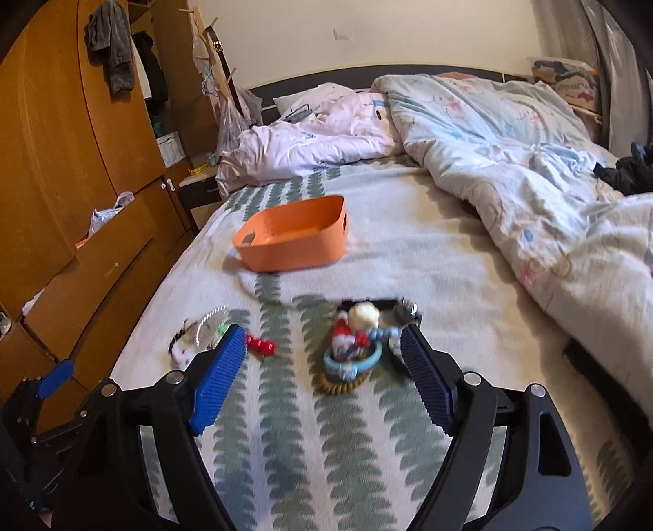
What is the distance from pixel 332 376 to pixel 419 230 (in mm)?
306

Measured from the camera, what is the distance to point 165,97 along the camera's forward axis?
119.5cm

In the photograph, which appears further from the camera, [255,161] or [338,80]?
[338,80]

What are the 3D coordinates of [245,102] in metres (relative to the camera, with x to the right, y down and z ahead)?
(-0.422, -0.874, 1.140)

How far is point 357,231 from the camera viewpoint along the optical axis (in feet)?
1.548

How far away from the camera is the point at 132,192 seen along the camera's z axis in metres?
1.046

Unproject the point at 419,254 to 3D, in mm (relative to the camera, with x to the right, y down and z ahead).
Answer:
(154, -11, 382)

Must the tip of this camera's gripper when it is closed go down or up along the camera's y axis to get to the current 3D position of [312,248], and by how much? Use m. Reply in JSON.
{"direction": "up", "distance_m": 0.057}

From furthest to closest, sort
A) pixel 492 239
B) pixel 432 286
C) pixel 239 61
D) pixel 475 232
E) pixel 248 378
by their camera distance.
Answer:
1. pixel 239 61
2. pixel 475 232
3. pixel 492 239
4. pixel 432 286
5. pixel 248 378

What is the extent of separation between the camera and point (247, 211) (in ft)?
2.208

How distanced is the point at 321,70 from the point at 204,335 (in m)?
1.590

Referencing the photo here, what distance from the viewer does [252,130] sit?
0.828m

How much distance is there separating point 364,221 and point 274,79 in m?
1.391

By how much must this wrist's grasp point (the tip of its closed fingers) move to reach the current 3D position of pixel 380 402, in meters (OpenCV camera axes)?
(0.054, 0.095, 0.076)

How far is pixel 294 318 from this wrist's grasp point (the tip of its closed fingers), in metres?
0.220

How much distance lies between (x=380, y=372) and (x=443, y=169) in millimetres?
514

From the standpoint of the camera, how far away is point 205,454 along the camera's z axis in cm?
19.5

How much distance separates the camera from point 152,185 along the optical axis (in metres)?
1.206

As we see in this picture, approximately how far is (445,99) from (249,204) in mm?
868

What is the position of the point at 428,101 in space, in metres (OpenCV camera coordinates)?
(0.420, -0.636, 0.792)

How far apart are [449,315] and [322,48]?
5.419 ft

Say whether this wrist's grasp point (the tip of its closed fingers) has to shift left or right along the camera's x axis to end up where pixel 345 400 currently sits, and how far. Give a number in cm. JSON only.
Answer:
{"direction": "right", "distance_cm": 2.1}

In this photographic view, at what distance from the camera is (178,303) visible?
1.329ft

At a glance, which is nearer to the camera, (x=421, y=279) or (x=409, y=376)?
(x=409, y=376)

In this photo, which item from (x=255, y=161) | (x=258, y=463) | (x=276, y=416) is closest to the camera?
(x=258, y=463)

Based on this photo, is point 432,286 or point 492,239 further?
point 492,239

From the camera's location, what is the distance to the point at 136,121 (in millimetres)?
972
